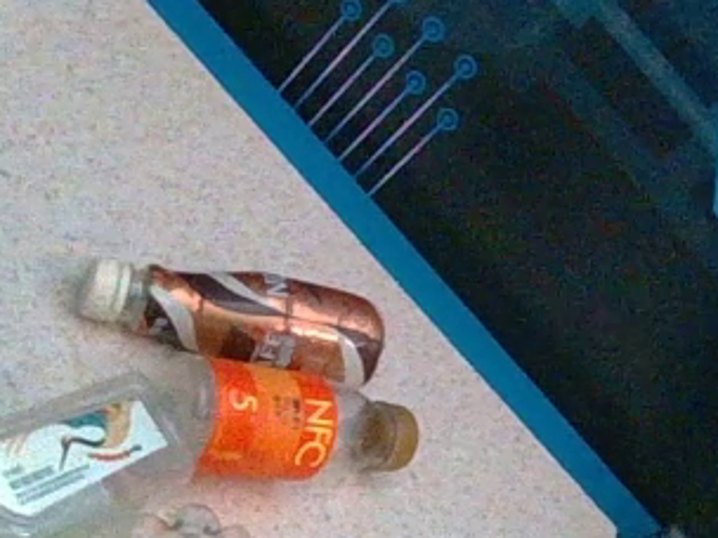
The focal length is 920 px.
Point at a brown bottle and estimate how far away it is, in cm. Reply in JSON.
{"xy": [242, 317], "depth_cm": 49.4}
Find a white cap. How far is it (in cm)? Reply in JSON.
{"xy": [105, 289], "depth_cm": 46.6}
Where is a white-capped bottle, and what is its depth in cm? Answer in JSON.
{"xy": [74, 461], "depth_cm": 36.7}
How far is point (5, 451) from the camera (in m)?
0.351
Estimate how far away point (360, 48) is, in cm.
70.2
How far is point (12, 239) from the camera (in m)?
0.479
